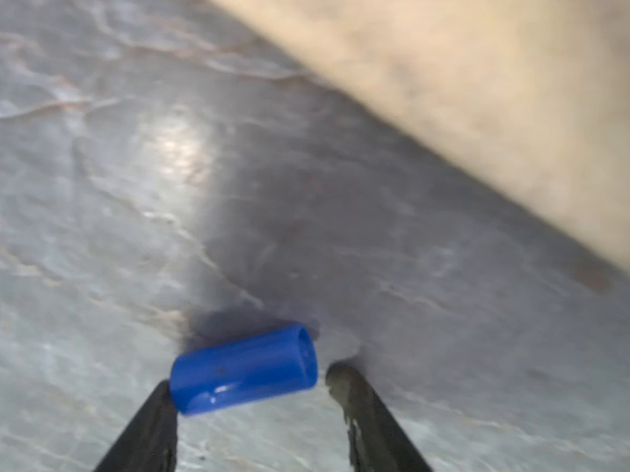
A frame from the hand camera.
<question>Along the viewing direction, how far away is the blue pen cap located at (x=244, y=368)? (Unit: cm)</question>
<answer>The blue pen cap located at (x=244, y=368) sits about 8.5 cm away.</answer>
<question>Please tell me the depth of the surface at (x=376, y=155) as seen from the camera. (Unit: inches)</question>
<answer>Estimated at 2.7 in.</answer>
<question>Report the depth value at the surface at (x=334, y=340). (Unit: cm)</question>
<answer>9.3 cm, roughly.</answer>
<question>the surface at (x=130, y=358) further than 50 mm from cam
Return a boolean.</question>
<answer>true</answer>
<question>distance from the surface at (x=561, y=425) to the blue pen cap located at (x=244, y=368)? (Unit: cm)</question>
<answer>8.1 cm or so.</answer>
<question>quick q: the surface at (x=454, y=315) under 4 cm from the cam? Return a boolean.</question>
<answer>false</answer>
